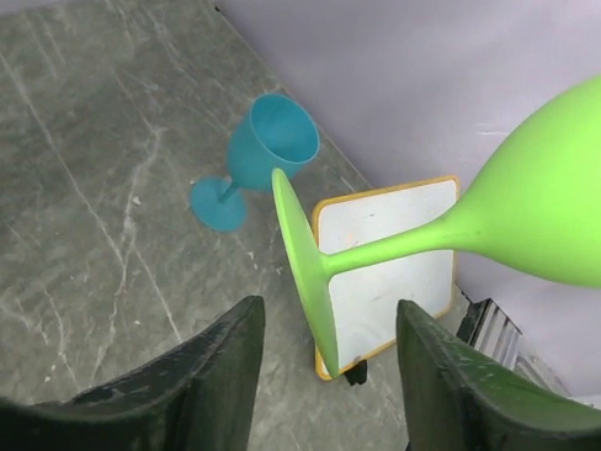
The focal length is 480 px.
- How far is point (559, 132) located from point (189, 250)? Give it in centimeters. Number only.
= 46.9
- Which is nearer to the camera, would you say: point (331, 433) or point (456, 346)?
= point (456, 346)
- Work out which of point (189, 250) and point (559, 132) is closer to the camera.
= point (559, 132)
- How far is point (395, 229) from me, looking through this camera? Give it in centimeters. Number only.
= 60.6
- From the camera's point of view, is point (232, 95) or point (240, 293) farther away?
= point (232, 95)
